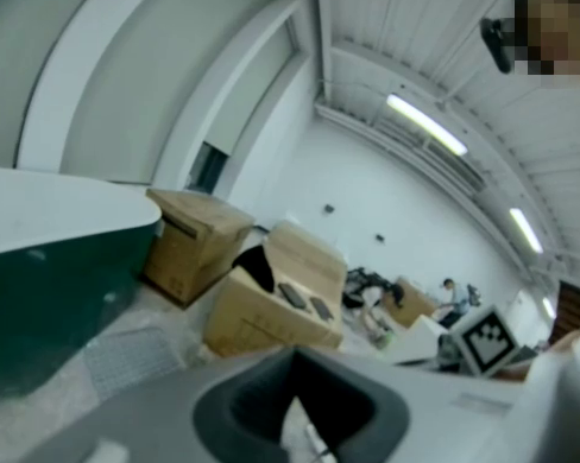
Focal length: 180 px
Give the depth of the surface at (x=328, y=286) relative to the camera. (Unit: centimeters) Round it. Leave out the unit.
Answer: 98
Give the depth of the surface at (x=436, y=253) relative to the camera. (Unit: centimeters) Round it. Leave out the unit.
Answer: 306
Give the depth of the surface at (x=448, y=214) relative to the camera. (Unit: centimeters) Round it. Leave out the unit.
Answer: 299
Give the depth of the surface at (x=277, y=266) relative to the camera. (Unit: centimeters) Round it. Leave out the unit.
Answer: 97
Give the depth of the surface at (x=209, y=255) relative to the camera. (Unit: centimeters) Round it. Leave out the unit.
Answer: 89
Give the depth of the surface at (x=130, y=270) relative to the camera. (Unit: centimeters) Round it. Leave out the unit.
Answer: 57
